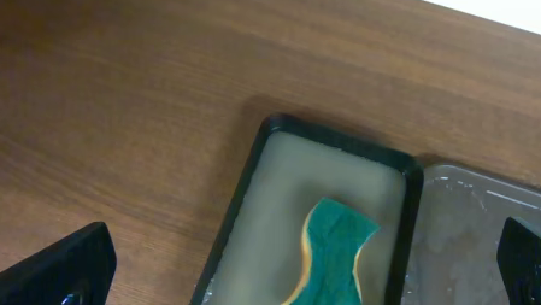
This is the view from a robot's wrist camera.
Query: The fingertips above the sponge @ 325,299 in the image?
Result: Yes.
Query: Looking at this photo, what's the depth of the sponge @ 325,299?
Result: Roughly 36.9cm from the viewpoint.
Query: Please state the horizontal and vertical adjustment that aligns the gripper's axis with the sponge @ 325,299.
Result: Slide 1.6cm right and 25.7cm down.
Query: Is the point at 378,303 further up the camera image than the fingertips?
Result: No.
